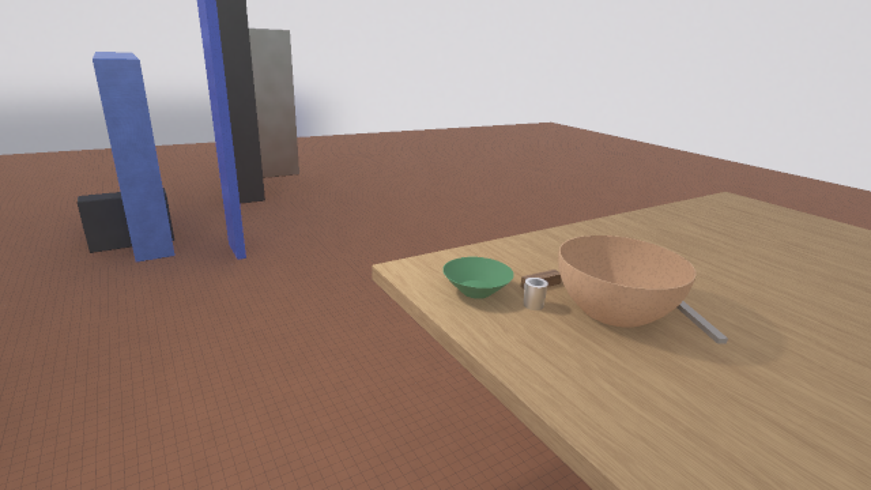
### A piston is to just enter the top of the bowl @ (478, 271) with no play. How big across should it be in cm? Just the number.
10.6

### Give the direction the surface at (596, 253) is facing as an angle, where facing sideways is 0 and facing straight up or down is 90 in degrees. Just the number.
18

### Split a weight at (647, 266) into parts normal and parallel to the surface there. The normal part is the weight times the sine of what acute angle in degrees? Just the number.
22

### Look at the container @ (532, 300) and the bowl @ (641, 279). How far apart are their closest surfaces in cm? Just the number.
2.1

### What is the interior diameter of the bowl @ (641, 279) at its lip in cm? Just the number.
17.9

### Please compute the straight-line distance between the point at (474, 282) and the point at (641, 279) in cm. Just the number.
25.9

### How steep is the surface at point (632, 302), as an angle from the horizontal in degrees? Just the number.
76

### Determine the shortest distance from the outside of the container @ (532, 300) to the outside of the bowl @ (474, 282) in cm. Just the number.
1.9

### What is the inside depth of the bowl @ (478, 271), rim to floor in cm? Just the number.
2.9

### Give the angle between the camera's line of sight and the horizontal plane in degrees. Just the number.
23

